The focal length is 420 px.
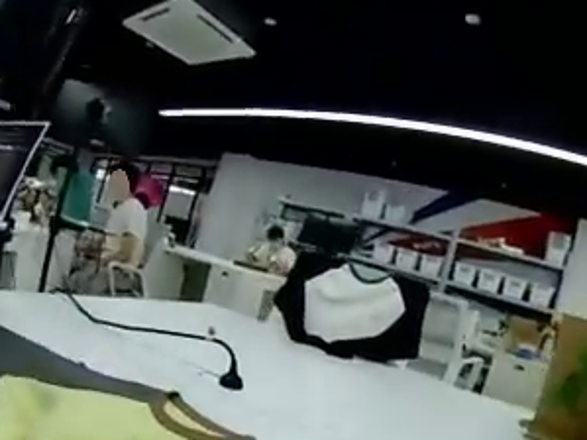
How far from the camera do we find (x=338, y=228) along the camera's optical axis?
414.4 cm

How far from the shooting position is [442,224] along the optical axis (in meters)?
5.225

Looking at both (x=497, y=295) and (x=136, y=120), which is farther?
(x=497, y=295)

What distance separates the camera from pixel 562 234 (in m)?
4.330

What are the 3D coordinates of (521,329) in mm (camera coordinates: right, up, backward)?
(1630, -756, -2583)

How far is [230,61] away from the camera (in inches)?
150.47

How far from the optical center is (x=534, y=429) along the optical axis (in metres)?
0.596

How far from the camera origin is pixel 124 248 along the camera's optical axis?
95.23 inches

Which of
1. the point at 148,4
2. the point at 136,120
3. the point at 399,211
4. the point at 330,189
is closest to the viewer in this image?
the point at 136,120

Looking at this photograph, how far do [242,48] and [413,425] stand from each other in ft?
10.969

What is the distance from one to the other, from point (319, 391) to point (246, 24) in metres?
3.099

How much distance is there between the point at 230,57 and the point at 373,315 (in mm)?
3113

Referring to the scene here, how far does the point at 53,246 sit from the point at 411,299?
184.0 centimetres

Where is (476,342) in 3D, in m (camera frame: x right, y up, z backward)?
(1.330, -0.887, -2.729)

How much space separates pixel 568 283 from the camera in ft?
13.503

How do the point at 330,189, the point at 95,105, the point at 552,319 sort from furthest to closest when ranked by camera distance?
the point at 330,189
the point at 552,319
the point at 95,105

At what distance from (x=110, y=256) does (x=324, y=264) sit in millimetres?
1594

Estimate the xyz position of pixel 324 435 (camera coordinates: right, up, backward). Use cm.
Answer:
(3.1, -26.9, -47.3)

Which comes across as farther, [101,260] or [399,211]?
[399,211]

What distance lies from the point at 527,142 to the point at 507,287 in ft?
6.553

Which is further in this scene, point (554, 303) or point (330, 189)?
point (330, 189)

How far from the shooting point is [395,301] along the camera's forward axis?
116.4cm

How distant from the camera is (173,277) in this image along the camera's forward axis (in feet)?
14.580
